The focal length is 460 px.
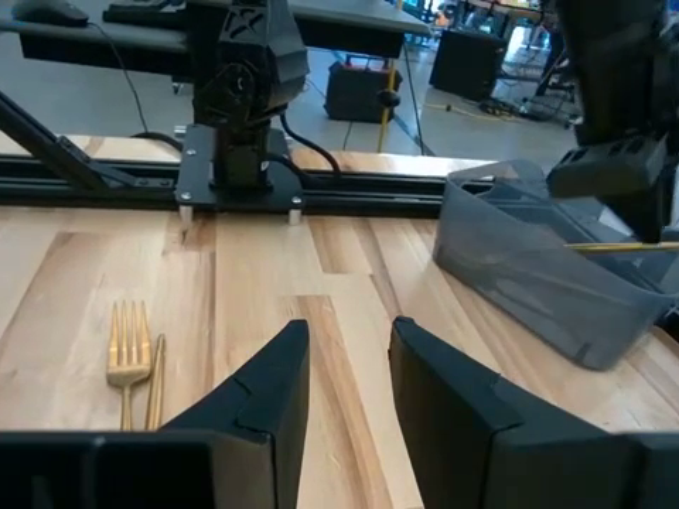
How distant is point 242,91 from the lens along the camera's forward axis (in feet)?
1.246

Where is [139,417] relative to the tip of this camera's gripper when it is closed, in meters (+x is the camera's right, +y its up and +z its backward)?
(-0.119, -0.075, -0.147)

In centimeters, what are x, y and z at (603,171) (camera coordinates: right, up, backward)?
(16.1, 5.1, -29.0)

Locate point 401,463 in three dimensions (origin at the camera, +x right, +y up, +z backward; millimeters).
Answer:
(35, -119, -264)

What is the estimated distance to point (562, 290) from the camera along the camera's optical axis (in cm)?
35.9

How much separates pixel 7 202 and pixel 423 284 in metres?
0.388

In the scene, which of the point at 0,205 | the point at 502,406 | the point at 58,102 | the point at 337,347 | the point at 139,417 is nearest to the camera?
the point at 502,406

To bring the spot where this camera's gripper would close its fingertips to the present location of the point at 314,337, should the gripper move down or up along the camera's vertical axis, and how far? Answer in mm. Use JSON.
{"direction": "down", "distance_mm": 41}

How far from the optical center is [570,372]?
1.151 ft

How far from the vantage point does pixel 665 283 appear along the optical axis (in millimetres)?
386

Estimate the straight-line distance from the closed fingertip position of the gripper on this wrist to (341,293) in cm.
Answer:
27.4

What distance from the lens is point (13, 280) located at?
12.94 inches

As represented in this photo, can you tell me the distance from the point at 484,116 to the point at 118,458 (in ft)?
13.718

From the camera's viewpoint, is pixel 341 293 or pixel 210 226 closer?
pixel 341 293

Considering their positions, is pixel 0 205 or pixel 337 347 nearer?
pixel 337 347

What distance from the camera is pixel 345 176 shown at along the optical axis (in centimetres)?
53.1

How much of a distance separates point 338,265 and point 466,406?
0.348 metres

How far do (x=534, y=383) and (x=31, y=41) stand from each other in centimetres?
90.4

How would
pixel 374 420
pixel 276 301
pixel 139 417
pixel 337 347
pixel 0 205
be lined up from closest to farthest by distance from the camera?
pixel 139 417 → pixel 374 420 → pixel 337 347 → pixel 276 301 → pixel 0 205

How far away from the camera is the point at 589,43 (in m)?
0.293

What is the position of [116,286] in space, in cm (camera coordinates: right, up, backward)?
(-17.2, -2.5, -34.3)

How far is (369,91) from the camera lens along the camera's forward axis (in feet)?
10.073

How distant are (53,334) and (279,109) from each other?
259 millimetres

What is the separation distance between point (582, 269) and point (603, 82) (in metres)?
0.129

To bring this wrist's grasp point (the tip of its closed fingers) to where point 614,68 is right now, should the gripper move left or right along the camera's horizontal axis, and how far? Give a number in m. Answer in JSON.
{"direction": "right", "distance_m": 0.167}

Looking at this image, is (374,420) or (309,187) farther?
(309,187)

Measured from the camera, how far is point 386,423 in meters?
0.284
